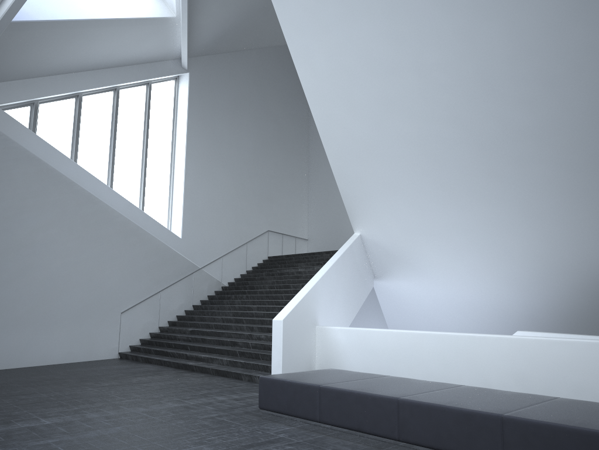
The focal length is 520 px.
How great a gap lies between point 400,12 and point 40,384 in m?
9.52

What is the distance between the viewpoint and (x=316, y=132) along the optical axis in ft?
82.6

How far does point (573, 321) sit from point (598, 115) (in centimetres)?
601

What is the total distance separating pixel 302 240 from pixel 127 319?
10755mm

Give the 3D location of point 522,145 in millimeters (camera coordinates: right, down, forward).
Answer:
(4076, -1451, 9499)

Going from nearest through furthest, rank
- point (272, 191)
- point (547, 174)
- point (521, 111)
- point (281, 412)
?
point (281, 412), point (521, 111), point (547, 174), point (272, 191)

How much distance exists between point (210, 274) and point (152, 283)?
2742 millimetres

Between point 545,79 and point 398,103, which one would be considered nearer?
point 545,79

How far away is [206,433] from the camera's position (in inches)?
245

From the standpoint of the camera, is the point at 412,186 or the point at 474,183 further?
the point at 412,186

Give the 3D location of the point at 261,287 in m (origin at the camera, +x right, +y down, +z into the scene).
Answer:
(-1.26, 2.10, 17.31)

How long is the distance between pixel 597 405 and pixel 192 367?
28.9 ft

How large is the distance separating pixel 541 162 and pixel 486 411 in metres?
6.06

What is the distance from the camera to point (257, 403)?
8.19 m

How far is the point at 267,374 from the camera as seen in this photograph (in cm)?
1050

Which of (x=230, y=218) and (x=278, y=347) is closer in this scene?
(x=278, y=347)

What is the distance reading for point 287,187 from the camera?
23465mm

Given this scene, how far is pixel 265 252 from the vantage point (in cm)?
2160

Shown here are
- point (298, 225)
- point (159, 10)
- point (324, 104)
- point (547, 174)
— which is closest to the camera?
point (547, 174)

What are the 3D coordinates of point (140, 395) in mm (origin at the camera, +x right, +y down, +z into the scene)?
(-2702, 2881, 8795)

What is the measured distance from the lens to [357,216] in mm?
15000

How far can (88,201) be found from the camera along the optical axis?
46.8 feet

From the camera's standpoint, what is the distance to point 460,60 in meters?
9.01
